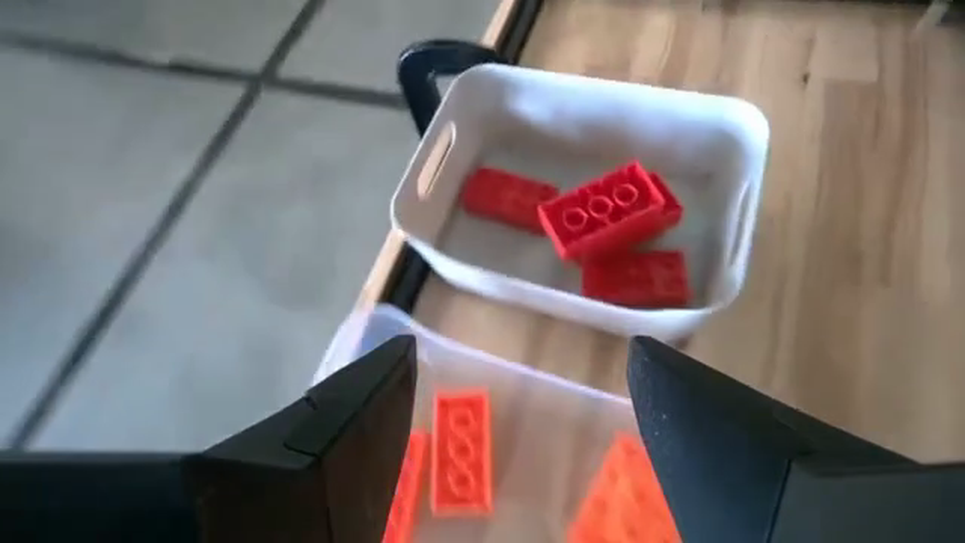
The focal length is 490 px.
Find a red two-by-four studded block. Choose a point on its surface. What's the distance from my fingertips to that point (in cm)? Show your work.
Where the fingertips would meet: at (531, 361), depth: about 11.0 cm
Red two-by-four studded block: at (638, 279), depth: about 30.3 cm
Ahead = object depth - fingertip depth = 30.3 - 11.0 = 19.3 cm
Right of the fingertips: about 8.5 cm
Down from the fingertips: about -1.7 cm
Distance = sqrt(ahead^2 + right^2 + down^2) = sqrt(19.3^2 + 8.5^2 + (-1.7)^2) = 21.2 cm
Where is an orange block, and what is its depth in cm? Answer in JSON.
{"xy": [624, 515], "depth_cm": 24.2}
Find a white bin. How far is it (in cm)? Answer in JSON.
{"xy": [554, 127], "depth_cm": 35.8}
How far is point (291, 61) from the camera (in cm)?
186.3
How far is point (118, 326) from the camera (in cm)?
148.0
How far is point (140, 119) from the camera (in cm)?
188.0
